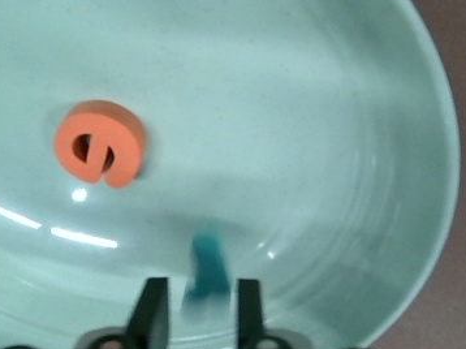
end effector tip to the teal letter seen at (207,268) distance: 0.6 inches
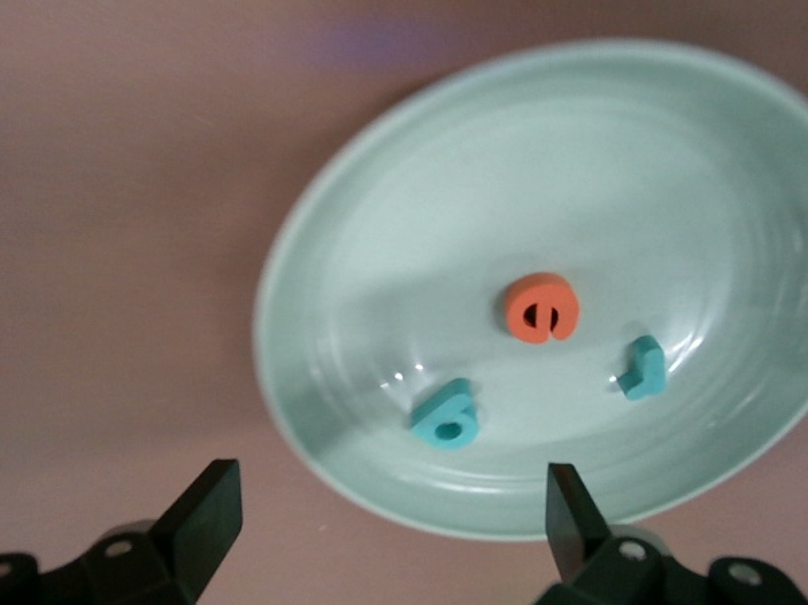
end effector tip to the green plate seen at (403,231) distance: 3.0 inches
